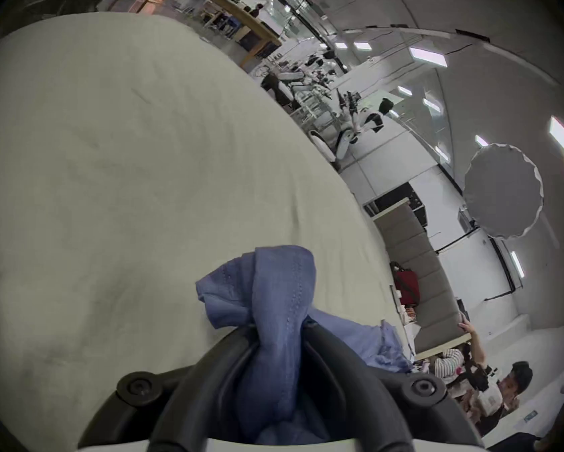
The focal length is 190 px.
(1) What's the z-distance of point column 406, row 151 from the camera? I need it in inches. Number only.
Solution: 107.3
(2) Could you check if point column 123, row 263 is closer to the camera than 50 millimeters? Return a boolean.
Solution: False
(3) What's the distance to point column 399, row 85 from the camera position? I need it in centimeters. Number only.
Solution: 410.5
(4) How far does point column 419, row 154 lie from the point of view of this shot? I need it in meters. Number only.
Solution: 2.531
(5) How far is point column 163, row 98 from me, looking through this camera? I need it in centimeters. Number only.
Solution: 20.3
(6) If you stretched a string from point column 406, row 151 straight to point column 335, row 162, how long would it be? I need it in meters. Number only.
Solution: 1.449
